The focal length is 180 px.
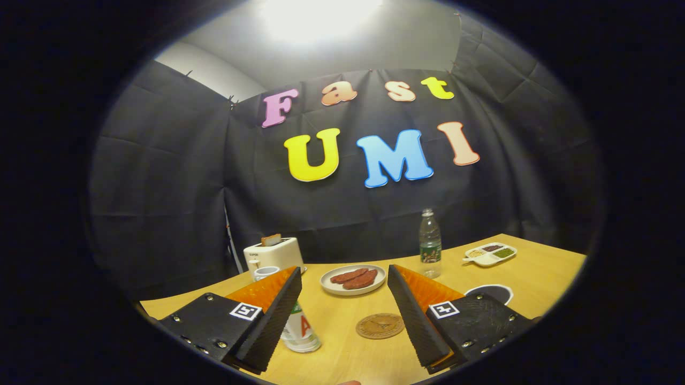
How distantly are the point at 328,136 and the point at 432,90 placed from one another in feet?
2.432

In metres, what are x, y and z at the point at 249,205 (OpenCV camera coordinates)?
(-0.580, 0.042, 0.912)

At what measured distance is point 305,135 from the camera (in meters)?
0.909

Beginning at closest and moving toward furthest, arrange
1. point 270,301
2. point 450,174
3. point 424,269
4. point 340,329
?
point 270,301, point 340,329, point 424,269, point 450,174

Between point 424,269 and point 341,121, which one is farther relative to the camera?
point 341,121

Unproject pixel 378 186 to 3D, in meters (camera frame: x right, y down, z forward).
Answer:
(0.142, -0.071, 0.823)

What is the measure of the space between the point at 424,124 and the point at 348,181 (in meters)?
0.543

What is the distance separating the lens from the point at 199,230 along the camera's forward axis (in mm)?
674

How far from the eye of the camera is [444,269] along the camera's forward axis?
419mm

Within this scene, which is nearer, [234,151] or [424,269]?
[424,269]

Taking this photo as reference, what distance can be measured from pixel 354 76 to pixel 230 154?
1.004 meters

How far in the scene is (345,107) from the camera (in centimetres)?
88.3

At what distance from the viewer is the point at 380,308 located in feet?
0.970

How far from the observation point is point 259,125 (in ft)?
3.128

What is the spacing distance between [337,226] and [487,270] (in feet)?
2.216

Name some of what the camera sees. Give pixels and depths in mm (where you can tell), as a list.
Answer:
- clear plastic bottle (429, 243)
- divided snack tray (491, 253): 398 mm
- white cup (302, 333)
- small white mug (265, 273)
- white toaster (273, 252): 471 mm
- round brown coaster (380, 325): 224 mm

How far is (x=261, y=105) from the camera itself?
96.6cm

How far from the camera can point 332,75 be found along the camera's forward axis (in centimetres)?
91.5
